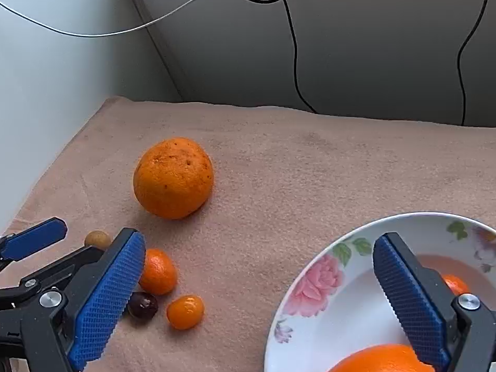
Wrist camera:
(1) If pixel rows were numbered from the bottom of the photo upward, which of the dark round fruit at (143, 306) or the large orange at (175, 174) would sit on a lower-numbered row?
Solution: the dark round fruit
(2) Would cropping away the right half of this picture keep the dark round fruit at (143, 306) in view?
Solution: yes
